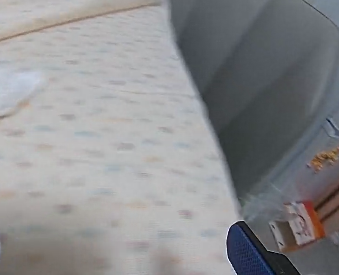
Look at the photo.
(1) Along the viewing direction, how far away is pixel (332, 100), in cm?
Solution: 90.8 centimetres
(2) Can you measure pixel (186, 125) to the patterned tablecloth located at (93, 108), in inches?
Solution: 3.7 inches
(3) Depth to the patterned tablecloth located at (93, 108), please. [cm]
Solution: 24.7 centimetres
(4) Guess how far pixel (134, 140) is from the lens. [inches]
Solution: 9.5 inches
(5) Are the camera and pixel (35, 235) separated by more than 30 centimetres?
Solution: No
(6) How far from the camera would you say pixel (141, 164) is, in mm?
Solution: 224 millimetres
